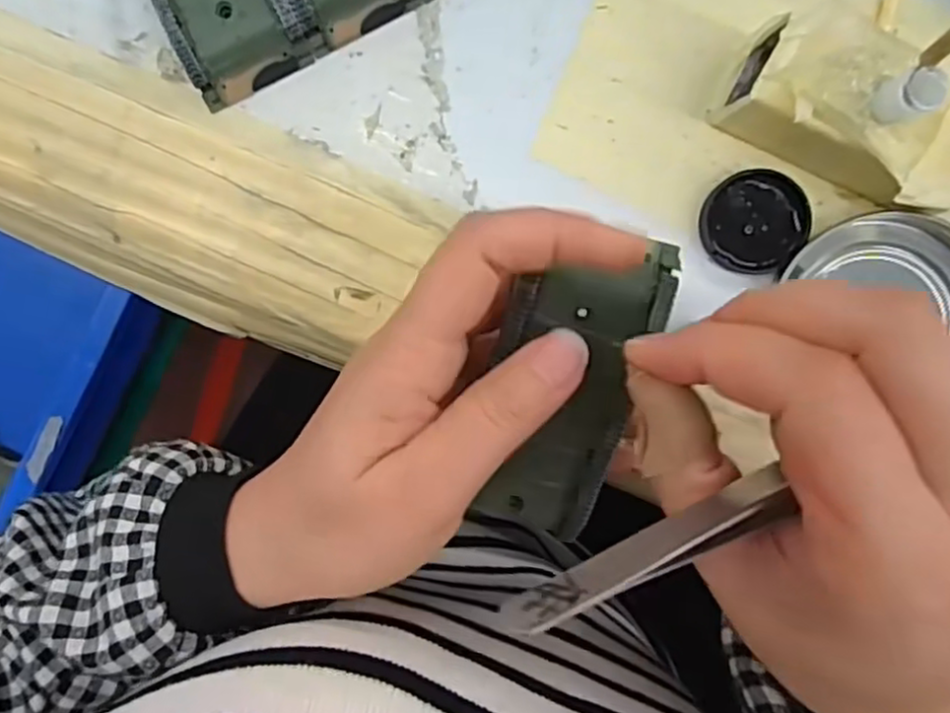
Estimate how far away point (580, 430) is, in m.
0.202
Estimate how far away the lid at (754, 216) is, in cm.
24.4
